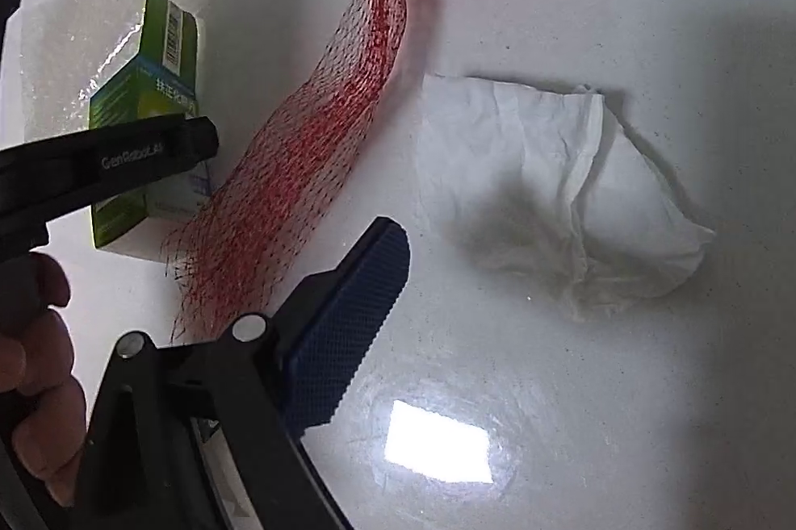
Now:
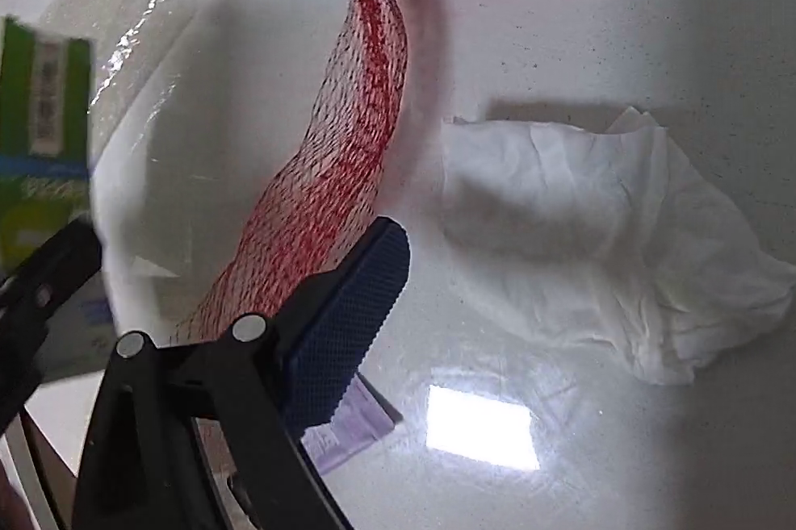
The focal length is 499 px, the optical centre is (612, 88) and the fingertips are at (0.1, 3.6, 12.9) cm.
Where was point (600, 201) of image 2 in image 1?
[542, 147]
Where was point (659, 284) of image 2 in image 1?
[587, 230]
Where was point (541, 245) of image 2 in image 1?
[491, 182]
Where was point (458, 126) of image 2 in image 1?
[437, 78]
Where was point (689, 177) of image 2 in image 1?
[621, 138]
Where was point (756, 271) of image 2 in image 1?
[670, 227]
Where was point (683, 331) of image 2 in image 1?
[605, 276]
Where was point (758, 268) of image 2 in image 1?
[672, 224]
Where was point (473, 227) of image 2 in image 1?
[439, 164]
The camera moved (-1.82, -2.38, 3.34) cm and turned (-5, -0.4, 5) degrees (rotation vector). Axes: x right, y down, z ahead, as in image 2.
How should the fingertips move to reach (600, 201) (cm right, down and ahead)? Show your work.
In image 1: (542, 147)
Lens distortion: small
Corrected for the turn = (542, 147) rotated by (5, 0.4, -5) degrees = (549, 109)
Parallax in y = 109 - 201 = -92 px
Pixels from centre = 109 - 88 = 21 px
Depth = (focal length * move down - pixels from centre * move ahead) / parallax = (499 * (-2.38) - 21 * 3.34) / (-92) = (-1187.62 - 70.14) / (-92) = -1257.76 / (-92) = 13.7 cm
Right of the camera = (x - centre x) * depth / focal length = (600 - 612) * 13.7 / 499 = -0.3 cm
Down from the camera = (y - centre y) * depth / focal length = (201 - 88) * 13.7 / 499 = 3.1 cm
Offset = (right, down, depth) - fingertips = (-0.3, 3.1, 13.7) - (0.1, 3.6, 12.9) = (-0.4, -0.5, 0.8) cm
Between the fingers? maybe
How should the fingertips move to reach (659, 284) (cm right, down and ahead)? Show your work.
In image 1: (587, 230)
Lens distortion: small
Corrected for the turn = (587, 230) rotated by (5, 0.4, -5) degrees = (601, 185)
Parallax in y = 185 - 284 = -99 px
Pixels from centre = 185 - 88 = 97 px
Depth = (focal length * move down - pixels from centre * move ahead) / parallax = (499 * (-2.38) - 97 * 3.34) / (-99) = (-1187.62 - 323.98) / (-99) = -1511.6 / (-99) = 15.3 cm
Right of the camera: about 1.5 cm
Down from the camera: about 6.4 cm
Offset = (right, down, depth) - fingertips = (1.5, 6.4, 15.3) - (0.1, 3.6, 12.9) = (1.4, 2.8, 2.4) cm
Between the fingers? no
